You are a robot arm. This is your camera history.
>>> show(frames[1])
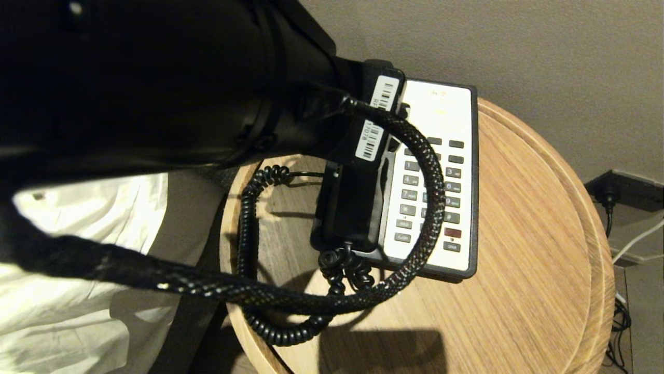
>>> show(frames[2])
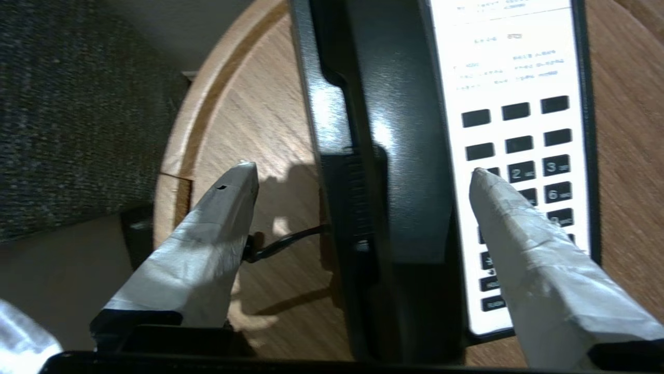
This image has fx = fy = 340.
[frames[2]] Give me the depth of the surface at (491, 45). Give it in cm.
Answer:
Roughly 16.8 cm.
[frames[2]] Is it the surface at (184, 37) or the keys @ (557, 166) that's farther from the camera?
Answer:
The surface at (184, 37).
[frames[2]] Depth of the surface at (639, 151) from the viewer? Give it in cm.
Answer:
Roughly 25.1 cm.
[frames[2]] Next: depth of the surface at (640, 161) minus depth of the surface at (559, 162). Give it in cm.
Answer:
Roughly 7.5 cm.
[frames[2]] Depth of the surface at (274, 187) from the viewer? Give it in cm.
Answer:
Roughly 22.2 cm.
